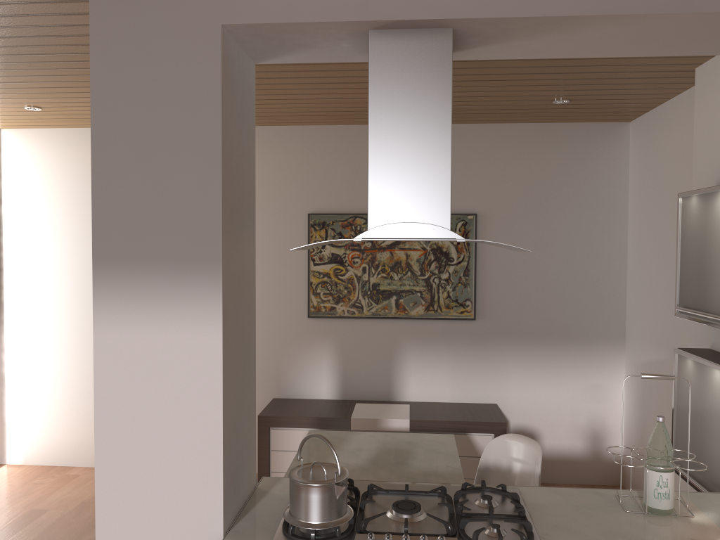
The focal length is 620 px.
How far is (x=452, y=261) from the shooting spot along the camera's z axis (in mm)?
4690

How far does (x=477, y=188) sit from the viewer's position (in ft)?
15.3

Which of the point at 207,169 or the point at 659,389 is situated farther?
the point at 659,389

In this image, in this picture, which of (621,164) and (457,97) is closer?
(457,97)

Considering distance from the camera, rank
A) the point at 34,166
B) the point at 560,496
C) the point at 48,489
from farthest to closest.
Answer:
the point at 34,166 → the point at 48,489 → the point at 560,496

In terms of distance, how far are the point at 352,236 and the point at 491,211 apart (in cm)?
106

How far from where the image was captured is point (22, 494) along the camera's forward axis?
4447 millimetres

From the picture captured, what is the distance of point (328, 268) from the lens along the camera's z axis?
477cm

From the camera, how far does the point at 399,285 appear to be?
473 cm

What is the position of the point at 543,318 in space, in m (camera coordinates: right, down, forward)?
(1.38, 0.37, 4.67)

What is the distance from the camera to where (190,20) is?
5.99 ft

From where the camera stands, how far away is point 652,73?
328cm

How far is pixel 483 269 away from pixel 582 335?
88cm

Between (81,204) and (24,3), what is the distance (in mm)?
2760

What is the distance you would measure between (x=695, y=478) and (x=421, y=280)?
234 centimetres

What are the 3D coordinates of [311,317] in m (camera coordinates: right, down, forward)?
(-0.38, 0.36, 4.79)

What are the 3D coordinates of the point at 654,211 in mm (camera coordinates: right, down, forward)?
(1935, -386, 4101)

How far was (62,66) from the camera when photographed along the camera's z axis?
321 cm

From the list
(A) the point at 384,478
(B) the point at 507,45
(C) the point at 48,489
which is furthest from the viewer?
(C) the point at 48,489

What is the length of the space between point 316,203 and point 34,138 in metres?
2.31

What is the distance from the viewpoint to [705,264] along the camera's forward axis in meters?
2.72

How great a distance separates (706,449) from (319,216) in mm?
2983

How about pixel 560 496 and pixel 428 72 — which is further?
pixel 560 496
